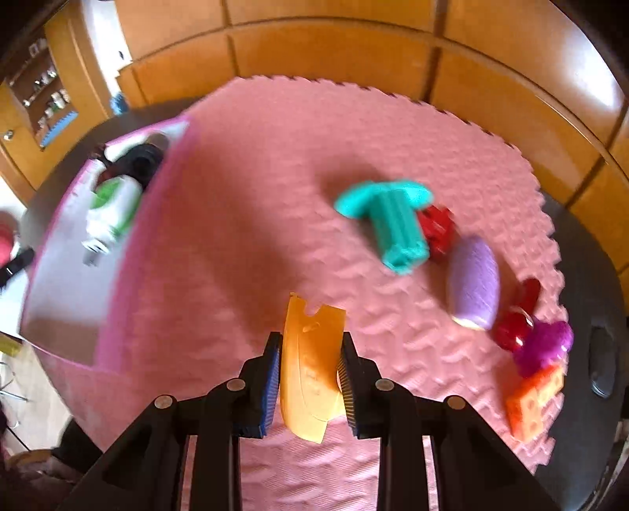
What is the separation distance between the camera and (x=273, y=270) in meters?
0.175

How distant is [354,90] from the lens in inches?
12.54

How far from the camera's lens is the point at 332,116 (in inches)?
10.74

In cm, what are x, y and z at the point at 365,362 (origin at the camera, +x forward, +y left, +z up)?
(9.2, -2.3, -3.6)

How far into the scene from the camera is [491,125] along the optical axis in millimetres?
281

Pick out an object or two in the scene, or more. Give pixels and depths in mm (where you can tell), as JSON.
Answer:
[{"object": "pink foam mat", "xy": [254, 197], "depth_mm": 207}, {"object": "orange brick", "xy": [534, 400]}, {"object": "black oval inset", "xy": [602, 361]}, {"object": "red block", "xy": [436, 228], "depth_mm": 175}, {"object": "red tube", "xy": [516, 318]}]

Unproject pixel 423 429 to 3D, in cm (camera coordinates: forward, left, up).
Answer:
(6.1, -3.8, -5.1)

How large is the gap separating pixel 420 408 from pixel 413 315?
0.102m

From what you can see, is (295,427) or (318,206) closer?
(295,427)

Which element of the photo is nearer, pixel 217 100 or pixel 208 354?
pixel 208 354

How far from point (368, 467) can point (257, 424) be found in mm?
105

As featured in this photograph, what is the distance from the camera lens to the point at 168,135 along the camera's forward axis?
9.86 inches

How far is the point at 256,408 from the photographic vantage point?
6.8cm

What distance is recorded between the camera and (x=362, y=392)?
0.247ft

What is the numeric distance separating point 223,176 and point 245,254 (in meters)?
0.101

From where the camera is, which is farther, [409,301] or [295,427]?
[409,301]

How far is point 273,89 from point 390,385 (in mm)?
445

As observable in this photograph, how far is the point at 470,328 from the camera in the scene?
0.500 feet
